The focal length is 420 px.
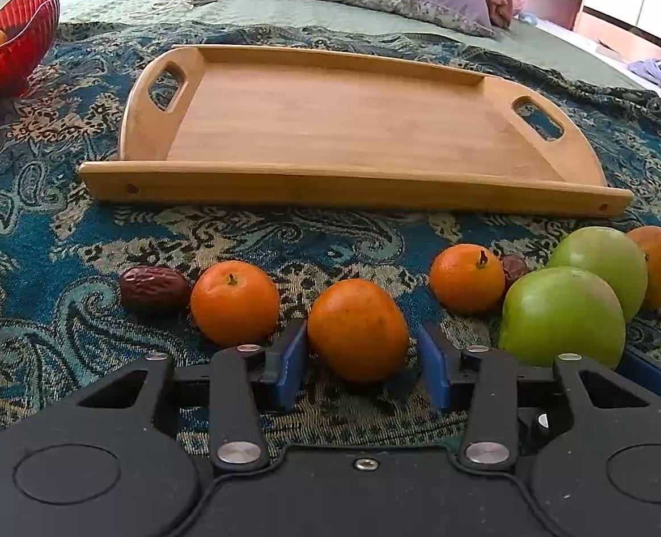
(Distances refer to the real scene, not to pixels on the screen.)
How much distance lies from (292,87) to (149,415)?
1.107ft

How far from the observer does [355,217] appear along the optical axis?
0.24 metres

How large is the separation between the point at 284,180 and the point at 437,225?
0.303 ft

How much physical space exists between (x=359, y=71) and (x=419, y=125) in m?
0.13

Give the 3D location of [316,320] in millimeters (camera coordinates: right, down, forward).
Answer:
(-5, 18, 149)

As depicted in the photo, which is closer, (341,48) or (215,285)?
(215,285)

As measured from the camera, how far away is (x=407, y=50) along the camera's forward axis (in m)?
0.52

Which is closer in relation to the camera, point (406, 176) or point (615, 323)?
point (615, 323)

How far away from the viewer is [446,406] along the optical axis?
96mm

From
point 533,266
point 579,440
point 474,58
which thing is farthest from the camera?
point 474,58

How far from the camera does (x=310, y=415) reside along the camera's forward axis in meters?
0.15

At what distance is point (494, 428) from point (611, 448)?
22 mm

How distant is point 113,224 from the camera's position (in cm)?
20.5

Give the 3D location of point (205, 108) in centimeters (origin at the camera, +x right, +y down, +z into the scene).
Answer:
(-10.0, -12.3, 30.4)

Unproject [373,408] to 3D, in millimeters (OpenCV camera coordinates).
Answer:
(15, 52, 151)

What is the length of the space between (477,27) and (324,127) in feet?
2.34

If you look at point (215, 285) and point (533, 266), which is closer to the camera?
point (215, 285)

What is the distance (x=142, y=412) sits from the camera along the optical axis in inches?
2.85

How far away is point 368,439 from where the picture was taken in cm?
14.2

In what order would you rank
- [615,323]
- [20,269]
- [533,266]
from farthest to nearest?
[533,266] → [20,269] → [615,323]

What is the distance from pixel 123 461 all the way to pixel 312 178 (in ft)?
0.60

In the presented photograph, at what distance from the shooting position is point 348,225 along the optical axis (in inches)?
9.07

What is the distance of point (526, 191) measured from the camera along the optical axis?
242 millimetres
